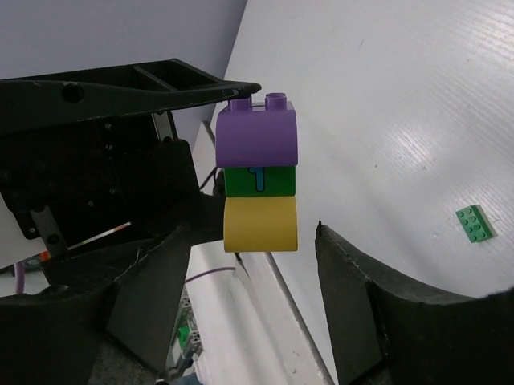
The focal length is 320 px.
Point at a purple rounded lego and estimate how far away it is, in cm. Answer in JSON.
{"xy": [255, 134], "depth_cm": 12.4}
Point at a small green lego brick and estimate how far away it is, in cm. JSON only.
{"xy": [471, 216], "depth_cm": 28.8}
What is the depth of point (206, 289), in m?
0.912
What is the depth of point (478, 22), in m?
0.290
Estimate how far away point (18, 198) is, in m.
0.150
